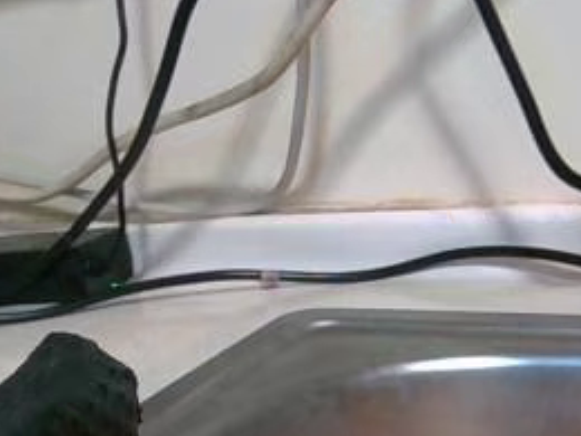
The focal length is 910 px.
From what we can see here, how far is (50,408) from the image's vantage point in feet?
0.27

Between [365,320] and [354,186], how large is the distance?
0.367 feet

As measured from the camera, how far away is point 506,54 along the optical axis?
0.35m

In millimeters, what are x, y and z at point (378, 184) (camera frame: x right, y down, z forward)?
(49, -17, 487)

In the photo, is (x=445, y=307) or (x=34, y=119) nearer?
(x=445, y=307)

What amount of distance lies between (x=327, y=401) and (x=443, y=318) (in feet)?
0.23

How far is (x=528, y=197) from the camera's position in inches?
17.62

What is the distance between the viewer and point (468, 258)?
1.480 ft

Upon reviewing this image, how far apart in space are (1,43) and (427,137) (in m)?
0.29

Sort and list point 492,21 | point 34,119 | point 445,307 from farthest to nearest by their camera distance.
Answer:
point 34,119 → point 445,307 → point 492,21

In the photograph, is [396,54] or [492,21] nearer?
[492,21]

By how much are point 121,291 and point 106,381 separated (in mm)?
412

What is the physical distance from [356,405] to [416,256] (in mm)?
134

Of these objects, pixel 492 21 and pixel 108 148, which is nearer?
pixel 492 21

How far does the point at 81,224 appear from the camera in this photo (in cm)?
49.3

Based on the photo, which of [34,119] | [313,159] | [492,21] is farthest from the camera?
[34,119]

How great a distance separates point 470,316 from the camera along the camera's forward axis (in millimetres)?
385

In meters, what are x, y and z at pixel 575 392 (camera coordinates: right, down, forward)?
(0.112, 0.068, 0.335)

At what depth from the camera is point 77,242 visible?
1.732 feet

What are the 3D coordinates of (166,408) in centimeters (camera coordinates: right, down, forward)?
(-4.7, 7.3, 34.0)

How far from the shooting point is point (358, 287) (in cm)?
46.4

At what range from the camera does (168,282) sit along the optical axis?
0.49 meters

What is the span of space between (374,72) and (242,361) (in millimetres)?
177
